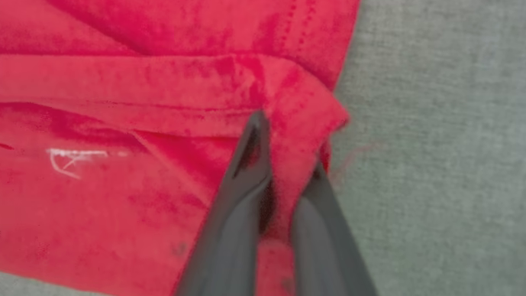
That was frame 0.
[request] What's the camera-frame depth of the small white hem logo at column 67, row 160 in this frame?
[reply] 5.0 inches
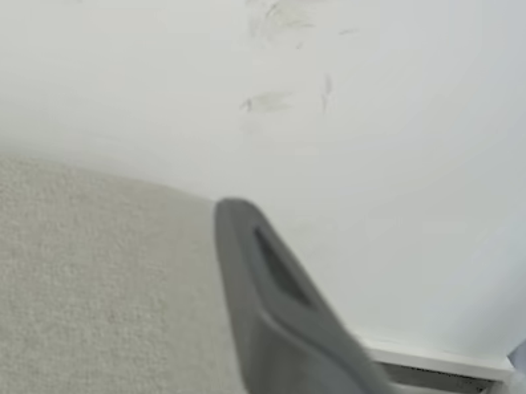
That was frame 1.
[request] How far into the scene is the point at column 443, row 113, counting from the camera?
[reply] 27.3 inches
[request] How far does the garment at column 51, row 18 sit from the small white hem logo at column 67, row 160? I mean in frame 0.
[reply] 1.8 inches
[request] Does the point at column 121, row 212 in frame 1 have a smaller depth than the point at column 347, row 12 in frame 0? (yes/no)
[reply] No
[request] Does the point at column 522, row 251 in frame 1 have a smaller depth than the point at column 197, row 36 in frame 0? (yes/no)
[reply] No
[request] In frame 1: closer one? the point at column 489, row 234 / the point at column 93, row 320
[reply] The point at column 93, row 320
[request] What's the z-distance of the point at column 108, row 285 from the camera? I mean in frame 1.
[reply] 14.5 inches
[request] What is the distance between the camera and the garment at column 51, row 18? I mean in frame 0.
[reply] 4.4 inches
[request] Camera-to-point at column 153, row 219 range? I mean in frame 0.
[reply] 5.0 inches
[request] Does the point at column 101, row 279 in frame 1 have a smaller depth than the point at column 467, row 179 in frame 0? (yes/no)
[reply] No
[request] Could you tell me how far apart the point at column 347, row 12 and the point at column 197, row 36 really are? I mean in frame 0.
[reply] 1.8 inches
